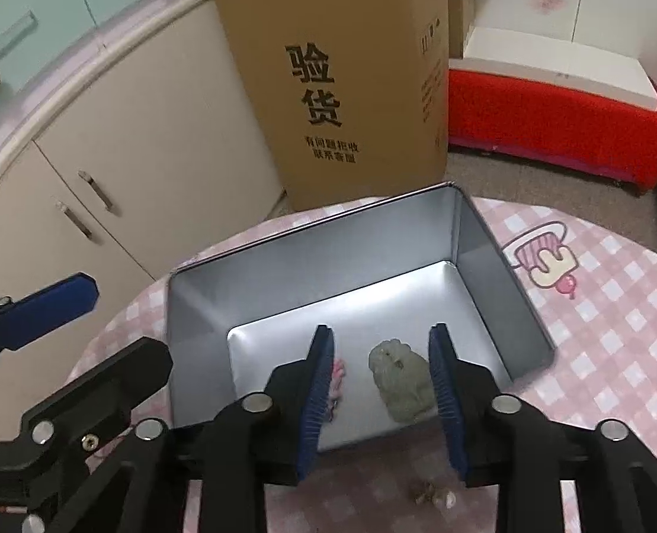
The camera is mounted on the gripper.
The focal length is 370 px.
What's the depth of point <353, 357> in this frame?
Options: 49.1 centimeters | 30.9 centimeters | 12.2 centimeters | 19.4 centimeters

19.4 centimeters

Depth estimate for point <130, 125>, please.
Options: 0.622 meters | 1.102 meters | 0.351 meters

0.622 meters

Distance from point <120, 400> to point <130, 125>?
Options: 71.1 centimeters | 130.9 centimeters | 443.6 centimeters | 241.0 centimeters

71.1 centimeters

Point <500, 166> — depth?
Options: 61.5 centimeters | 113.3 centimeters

113.3 centimeters

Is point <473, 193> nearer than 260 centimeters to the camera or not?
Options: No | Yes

Yes

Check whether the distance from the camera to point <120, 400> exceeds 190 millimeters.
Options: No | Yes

No

